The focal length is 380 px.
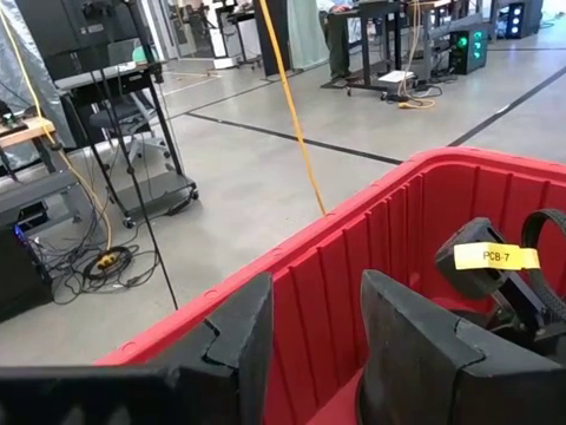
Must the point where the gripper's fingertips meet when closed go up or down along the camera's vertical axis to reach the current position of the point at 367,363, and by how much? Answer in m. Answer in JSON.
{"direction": "down", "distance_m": 0.151}

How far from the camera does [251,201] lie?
2573 mm

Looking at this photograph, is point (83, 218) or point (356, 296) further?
point (83, 218)

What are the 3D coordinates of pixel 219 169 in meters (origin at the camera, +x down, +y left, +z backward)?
(-0.350, 0.514, -3.111)

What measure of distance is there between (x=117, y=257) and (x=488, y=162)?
7.198ft

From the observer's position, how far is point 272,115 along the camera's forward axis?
4060mm

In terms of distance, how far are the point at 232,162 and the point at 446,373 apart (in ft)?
10.458

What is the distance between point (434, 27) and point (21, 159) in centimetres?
419.8

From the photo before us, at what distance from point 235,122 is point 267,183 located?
153.4 centimetres

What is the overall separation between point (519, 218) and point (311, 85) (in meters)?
4.709

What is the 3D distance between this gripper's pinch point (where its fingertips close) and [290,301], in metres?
0.212

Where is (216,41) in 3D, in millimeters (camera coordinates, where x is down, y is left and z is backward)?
(-2814, 1101, -6302)

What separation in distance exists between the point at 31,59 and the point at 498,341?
324.6cm

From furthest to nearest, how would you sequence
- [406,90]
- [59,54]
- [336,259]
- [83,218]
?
[406,90]
[83,218]
[59,54]
[336,259]

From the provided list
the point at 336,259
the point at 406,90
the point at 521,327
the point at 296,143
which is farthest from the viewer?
the point at 406,90

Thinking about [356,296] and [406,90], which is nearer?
[356,296]

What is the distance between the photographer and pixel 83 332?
1.768 m

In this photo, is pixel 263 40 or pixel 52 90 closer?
pixel 52 90

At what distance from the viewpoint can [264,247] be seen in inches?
82.45

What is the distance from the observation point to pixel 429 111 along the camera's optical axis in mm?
3394

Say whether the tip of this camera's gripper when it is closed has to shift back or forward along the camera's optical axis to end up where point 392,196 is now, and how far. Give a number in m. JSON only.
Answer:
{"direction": "forward", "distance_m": 0.268}

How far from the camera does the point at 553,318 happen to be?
0.214m

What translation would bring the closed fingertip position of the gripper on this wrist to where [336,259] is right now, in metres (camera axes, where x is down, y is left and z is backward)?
(0.021, -0.039, -0.233)

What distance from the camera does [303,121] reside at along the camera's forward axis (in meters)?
3.759

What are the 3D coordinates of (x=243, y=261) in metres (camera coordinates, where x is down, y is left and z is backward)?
(0.259, 0.209, -2.020)

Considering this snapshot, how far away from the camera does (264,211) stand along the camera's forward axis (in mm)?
2424

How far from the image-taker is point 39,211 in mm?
2208
